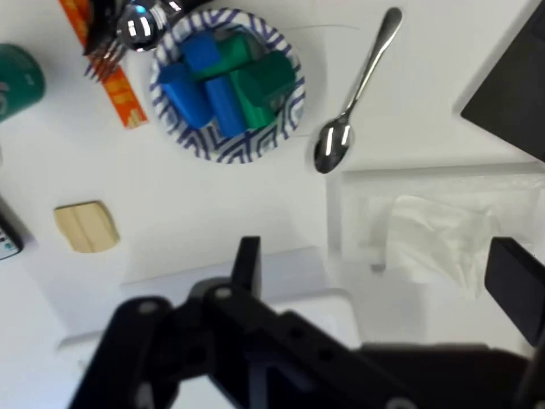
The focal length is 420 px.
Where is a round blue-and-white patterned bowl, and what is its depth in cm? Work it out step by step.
Position in the image: (241, 149)
Edges: (150, 86), (304, 86)
Size in the image = 304 − 150 = 154 px
Real size ≈ 14.9 cm
Distance = focal length × real size ÷ size in the image = 420 × 14.9 ÷ 154 = 40.6 cm
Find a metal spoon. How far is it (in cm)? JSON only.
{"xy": [335, 136], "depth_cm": 46.5}
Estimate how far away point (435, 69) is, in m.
0.434
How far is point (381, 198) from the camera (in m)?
0.477
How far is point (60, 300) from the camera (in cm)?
59.4
